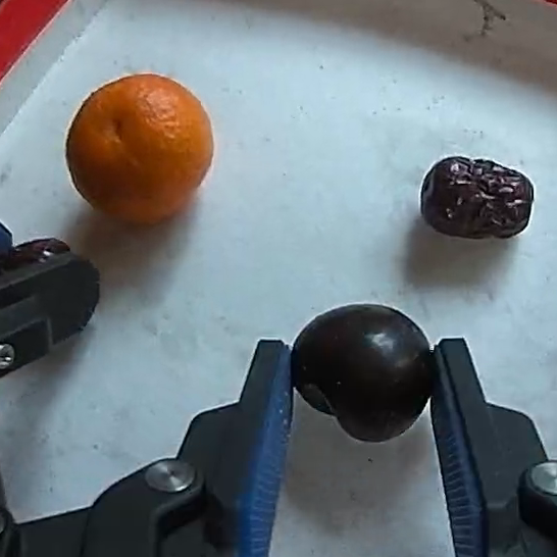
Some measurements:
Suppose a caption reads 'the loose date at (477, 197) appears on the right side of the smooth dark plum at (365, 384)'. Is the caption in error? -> no
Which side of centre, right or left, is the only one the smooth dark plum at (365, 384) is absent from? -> left
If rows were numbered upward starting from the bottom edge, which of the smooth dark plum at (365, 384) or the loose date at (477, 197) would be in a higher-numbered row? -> the loose date
